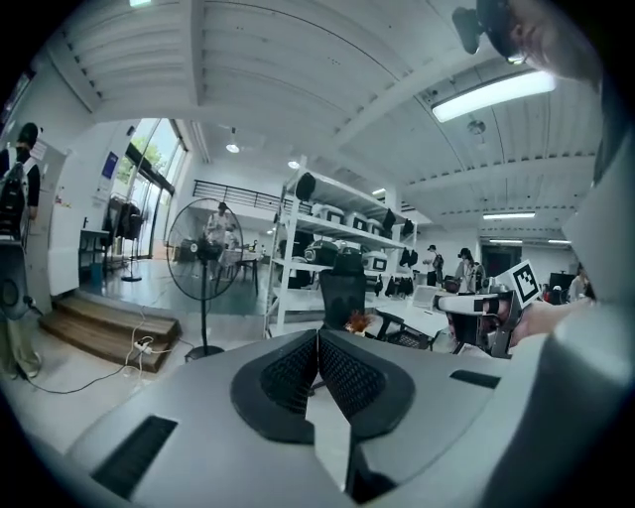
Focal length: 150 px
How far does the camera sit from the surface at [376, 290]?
5.7 ft.
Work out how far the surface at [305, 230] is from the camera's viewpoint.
6.6 ft.
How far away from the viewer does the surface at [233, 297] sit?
7.4 ft.
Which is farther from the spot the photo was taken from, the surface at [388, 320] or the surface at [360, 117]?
The surface at [360, 117].
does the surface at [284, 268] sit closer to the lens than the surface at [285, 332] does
Yes.
